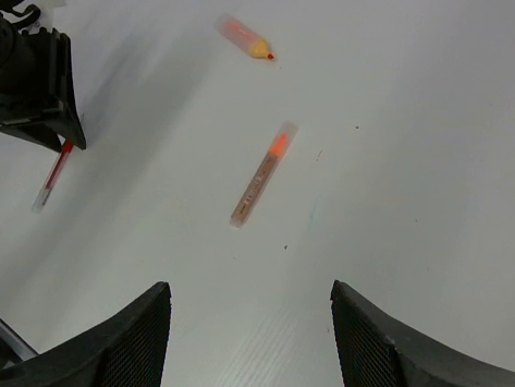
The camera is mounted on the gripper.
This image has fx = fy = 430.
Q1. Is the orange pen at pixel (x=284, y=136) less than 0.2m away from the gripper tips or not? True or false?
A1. False

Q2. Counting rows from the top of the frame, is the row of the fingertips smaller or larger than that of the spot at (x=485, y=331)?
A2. Smaller

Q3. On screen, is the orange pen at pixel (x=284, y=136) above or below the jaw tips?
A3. Above

